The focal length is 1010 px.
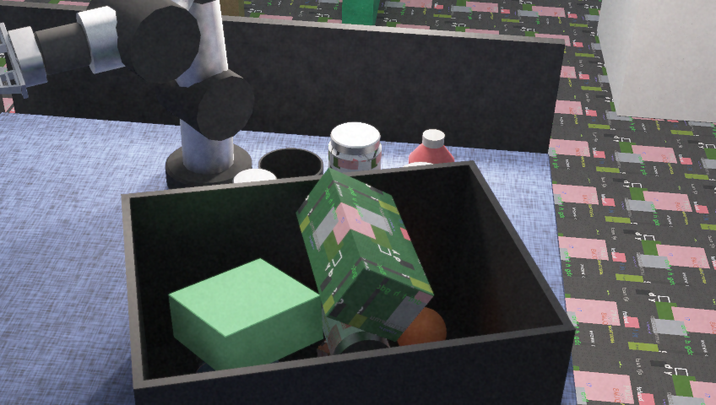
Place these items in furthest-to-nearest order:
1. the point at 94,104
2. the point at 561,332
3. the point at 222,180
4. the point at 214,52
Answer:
the point at 94,104 > the point at 222,180 > the point at 214,52 > the point at 561,332

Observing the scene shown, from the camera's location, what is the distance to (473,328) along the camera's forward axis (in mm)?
1213

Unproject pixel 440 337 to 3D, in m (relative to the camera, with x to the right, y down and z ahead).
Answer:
(0.096, 0.158, 1.186)

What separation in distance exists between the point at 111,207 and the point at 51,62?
12.85 inches

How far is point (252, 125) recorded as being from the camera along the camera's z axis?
5.719 feet

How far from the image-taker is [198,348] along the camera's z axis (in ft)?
3.294

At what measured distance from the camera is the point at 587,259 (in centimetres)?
251.2

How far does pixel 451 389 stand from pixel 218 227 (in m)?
0.344

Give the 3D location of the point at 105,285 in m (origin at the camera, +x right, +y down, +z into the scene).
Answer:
(-0.327, 0.107, 1.311)

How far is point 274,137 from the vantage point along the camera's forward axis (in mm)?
1632

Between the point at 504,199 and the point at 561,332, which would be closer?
the point at 561,332

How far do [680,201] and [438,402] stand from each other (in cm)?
197.2

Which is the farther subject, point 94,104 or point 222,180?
point 94,104

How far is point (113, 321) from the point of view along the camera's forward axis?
125.4 centimetres

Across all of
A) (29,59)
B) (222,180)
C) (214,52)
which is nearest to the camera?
(29,59)

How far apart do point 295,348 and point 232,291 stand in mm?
85

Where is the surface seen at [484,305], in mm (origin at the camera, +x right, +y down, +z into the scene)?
(145, 119, 1163)

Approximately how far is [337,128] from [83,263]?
0.384 m

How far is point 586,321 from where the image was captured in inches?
91.19

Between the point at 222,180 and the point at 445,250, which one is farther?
the point at 222,180

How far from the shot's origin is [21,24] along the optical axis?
1678 mm

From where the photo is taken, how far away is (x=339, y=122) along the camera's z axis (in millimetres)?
1724

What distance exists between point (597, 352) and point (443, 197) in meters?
1.180
